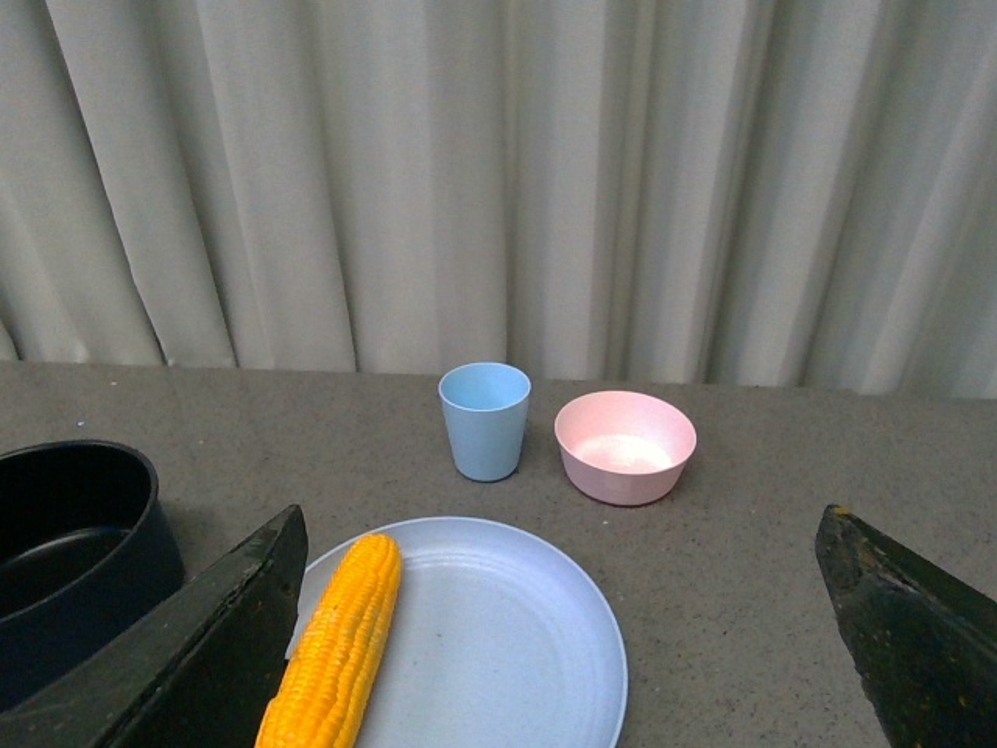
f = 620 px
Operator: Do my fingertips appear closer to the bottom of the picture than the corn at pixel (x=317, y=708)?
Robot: no
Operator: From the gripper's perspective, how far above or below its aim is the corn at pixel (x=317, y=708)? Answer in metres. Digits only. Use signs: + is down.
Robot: 0.224
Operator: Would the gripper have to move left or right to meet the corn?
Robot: left
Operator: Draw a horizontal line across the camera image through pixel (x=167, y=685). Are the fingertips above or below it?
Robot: above
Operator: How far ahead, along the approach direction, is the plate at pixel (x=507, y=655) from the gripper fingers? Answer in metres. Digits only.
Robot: 0.173
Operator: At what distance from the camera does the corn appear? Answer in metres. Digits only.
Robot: 0.305
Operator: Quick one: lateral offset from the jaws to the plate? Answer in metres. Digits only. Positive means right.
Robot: -0.004
